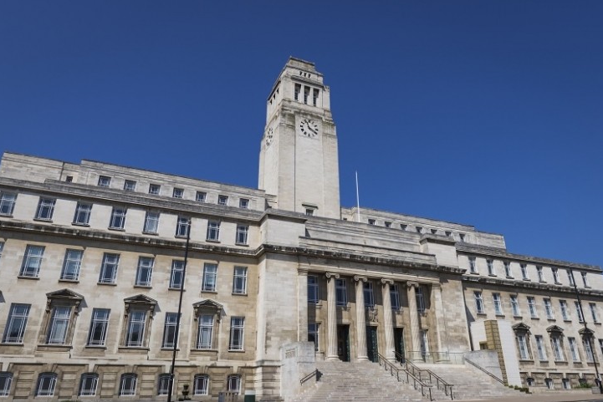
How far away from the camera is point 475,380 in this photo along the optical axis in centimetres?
3590

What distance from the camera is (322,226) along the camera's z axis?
42.7m

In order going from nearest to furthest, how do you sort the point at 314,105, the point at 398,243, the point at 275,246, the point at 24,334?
the point at 24,334 → the point at 275,246 → the point at 398,243 → the point at 314,105

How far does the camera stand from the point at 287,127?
54709mm

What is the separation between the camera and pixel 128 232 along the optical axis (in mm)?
36365

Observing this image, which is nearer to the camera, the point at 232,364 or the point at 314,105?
the point at 232,364

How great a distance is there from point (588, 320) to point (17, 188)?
61.7 m

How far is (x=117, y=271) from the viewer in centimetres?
3471

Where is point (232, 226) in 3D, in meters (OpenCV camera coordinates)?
(-6.13, 2.24, 39.87)

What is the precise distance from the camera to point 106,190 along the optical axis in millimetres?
37204

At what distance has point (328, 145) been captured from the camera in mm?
56528

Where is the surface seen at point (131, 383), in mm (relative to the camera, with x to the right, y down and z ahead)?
(-12212, 13116, 32064)

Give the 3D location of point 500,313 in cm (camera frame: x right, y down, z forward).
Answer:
(2150, 1219, 4816)

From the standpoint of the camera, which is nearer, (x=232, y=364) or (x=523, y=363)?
(x=232, y=364)

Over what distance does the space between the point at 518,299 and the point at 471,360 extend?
15076 mm

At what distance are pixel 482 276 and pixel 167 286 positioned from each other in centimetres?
3344

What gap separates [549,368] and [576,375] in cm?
408

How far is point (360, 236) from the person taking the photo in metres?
43.7

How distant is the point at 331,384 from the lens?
98.9 ft

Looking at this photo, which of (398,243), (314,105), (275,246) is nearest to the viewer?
(275,246)

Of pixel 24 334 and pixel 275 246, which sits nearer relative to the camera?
pixel 24 334

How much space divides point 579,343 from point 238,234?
41144 millimetres

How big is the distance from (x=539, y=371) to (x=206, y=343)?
114 ft
